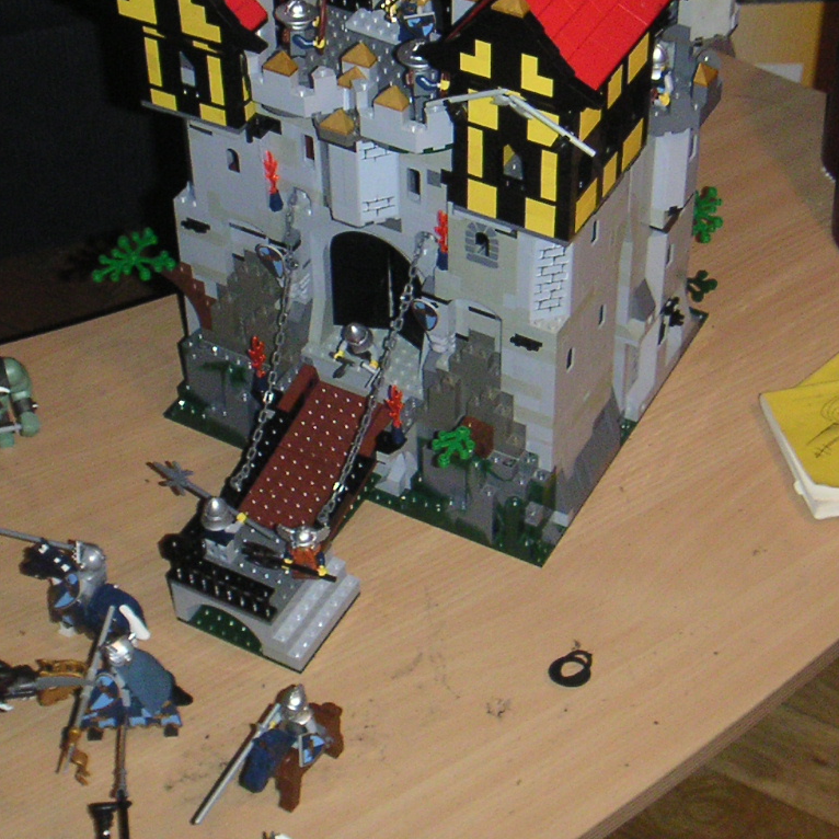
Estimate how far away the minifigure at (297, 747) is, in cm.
95.5
